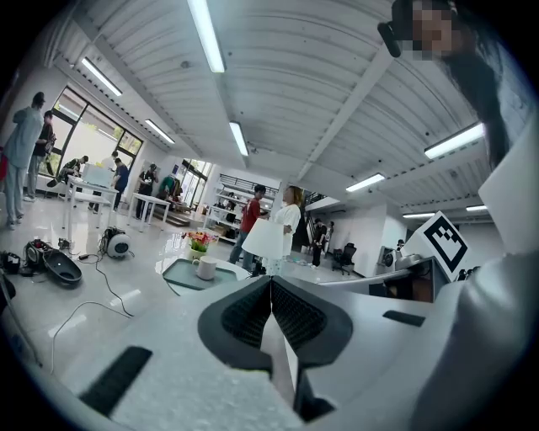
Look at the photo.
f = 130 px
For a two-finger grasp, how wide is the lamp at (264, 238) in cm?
16.7
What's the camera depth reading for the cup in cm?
51.6
